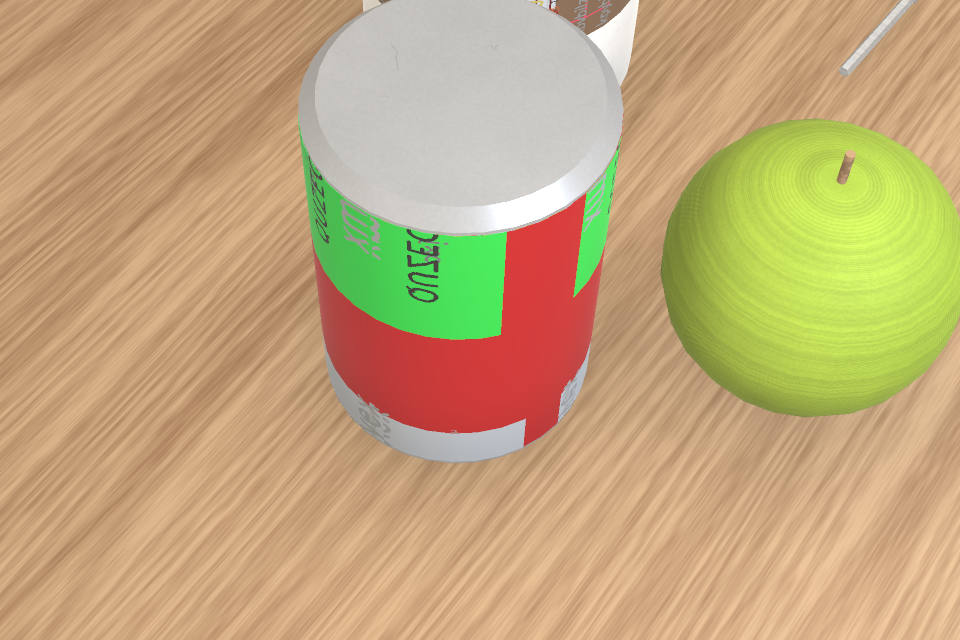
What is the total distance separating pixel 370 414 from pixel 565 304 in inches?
2.71

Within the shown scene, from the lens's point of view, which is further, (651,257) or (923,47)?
(923,47)

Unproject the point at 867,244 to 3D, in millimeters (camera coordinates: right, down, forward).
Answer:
(94, -18, 371)

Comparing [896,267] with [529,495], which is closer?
[896,267]

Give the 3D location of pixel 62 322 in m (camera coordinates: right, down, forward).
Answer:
(-0.120, 0.001, 0.438)

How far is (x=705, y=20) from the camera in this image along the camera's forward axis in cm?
51.2

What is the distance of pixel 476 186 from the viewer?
328mm

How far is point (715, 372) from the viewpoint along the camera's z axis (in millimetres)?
400

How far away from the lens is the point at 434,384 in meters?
0.378

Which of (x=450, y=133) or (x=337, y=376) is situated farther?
(x=337, y=376)

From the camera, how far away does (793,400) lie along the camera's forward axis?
1.281 feet

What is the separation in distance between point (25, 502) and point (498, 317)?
144mm

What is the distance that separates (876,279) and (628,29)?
0.140 meters

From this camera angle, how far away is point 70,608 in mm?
389

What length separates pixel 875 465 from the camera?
0.417 metres

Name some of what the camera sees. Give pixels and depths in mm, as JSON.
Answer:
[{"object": "can", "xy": [458, 218], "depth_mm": 325}]

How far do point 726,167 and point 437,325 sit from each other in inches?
3.61

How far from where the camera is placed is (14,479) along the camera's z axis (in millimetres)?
409
